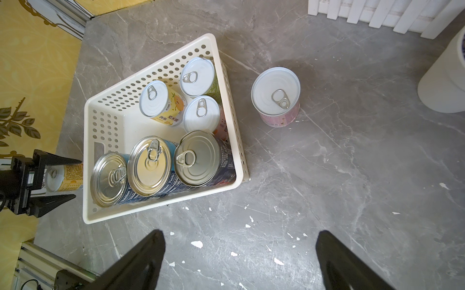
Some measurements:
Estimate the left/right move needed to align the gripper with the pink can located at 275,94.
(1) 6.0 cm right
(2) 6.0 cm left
(1) 6.0 cm right

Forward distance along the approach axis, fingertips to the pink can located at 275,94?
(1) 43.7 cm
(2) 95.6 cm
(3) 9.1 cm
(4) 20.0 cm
(4) 20.0 cm

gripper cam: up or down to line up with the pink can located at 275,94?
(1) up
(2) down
(1) up

